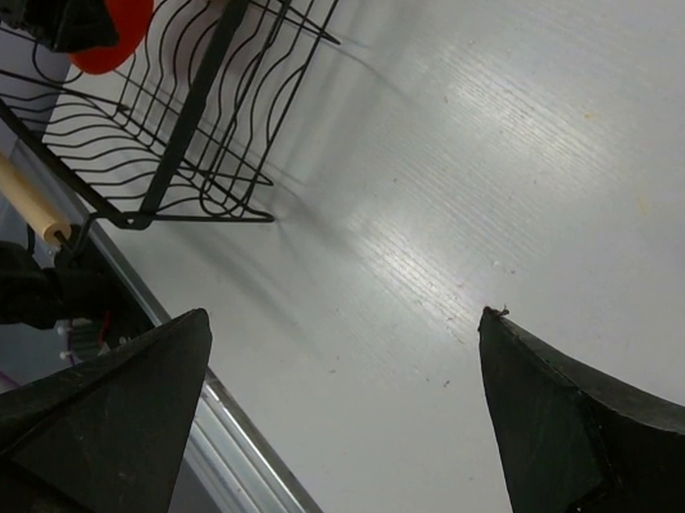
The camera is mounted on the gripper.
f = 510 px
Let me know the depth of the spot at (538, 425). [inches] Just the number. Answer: 3.8
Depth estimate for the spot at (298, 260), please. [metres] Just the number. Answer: 0.479
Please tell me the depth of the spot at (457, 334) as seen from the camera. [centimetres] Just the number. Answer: 39.5
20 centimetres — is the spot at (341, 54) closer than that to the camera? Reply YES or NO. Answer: NO.
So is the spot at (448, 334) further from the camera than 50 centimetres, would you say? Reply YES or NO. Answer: NO.
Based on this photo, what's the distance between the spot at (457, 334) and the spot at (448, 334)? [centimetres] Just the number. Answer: 0.8
